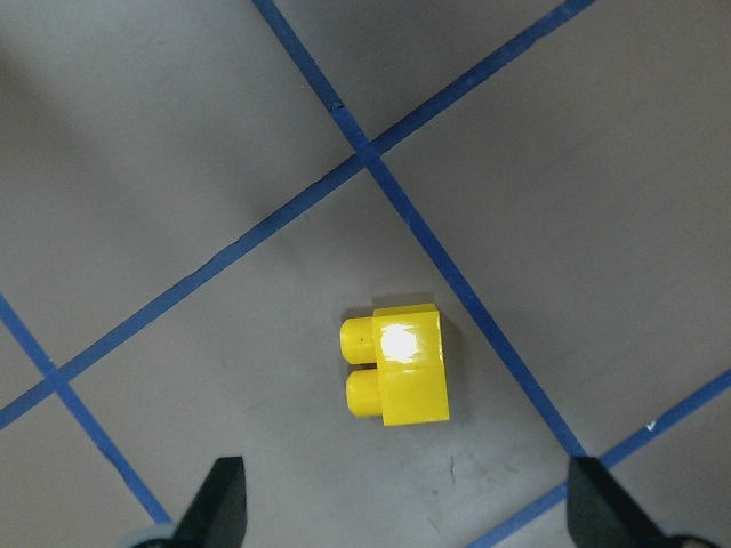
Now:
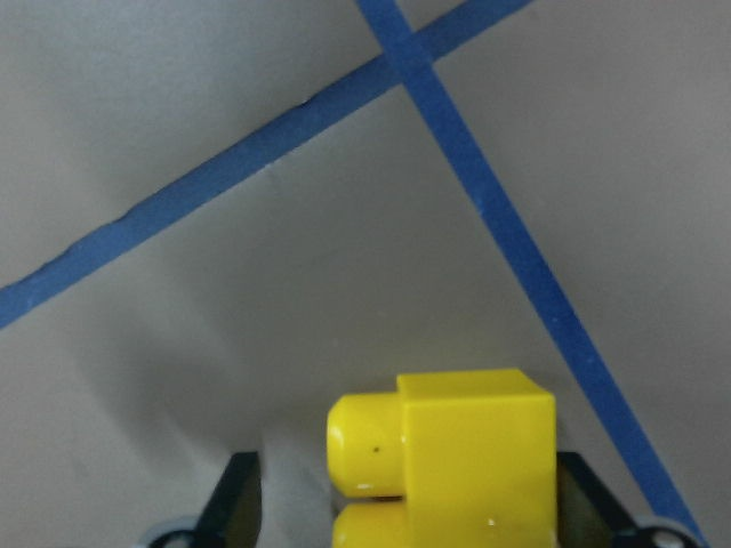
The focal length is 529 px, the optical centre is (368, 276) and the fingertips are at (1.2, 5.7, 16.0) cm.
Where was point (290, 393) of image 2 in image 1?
[322, 321]
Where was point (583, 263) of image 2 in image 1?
[463, 249]
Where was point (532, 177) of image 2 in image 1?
[434, 208]
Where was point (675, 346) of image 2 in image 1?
[514, 287]
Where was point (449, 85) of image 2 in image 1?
[389, 166]
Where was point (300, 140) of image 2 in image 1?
[319, 198]
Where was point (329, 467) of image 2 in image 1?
[341, 352]
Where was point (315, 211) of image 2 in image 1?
[328, 232]
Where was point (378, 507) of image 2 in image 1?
[366, 369]
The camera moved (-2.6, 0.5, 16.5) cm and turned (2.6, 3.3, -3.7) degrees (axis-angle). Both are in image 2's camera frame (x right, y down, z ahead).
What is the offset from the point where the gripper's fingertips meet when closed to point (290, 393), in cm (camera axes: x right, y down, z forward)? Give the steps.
In image 1: (322, 321)
Lens distortion: small
Corrected for the turn = (322, 321) rotated by (-2.6, -3.3, 3.7) degrees = (287, 342)
Parallax in y = 342 - 393 = -51 px
Pixels from centre = 342 - 276 = 66 px
Depth = (focal length * move down - pixels from centre * move ahead) / parallax = (529 * 0.5 - 66 * 16.5) / (-51) = (264.5 - 1089) / (-51) = -824.5 / (-51) = 16.2 cm
Right of the camera = (x - centre x) * depth / focal length = (290 - 368) * 16.2 / 529 = -2.4 cm
Down from the camera = (y - centre y) * depth / focal length = (393 - 276) * 16.2 / 529 = 3.6 cm
From the fingertips = (right, down, depth) - fingertips = (-2.4, 3.6, 16.2) - (1.2, 5.7, 16.0) = (-3.6, -2.1, 0.2) cm
Would the fingertips close on that exact spot? no
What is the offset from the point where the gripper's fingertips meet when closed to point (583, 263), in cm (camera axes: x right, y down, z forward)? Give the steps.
In image 1: (463, 249)
Lens distortion: small
Corrected for the turn = (463, 249) rotated by (-2.6, -3.3, 3.7) degrees = (433, 278)
Parallax in x = 433 - 583 = -150 px
Pixels from centre = 433 - 368 = 65 px
Depth = (focal length * move right - pixels from centre * move ahead) / parallax = (529 * (-2.6) - 65 * 16.5) / (-150) = (-1375.4 - 1072.5) / (-150) = -2447.9 / (-150) = 16.3 cm
Right of the camera = (x - centre x) * depth / focal length = (583 - 368) * 16.3 / 529 = 6.6 cm
Down from the camera = (y - centre y) * depth / focal length = (263 - 276) * 16.3 / 529 = -0.4 cm
From the fingertips = (right, down, depth) - fingertips = (6.6, -0.4, 16.3) - (1.2, 5.7, 16.0) = (5.4, -6.1, 0.3) cm
Would the fingertips close on that exact spot? no
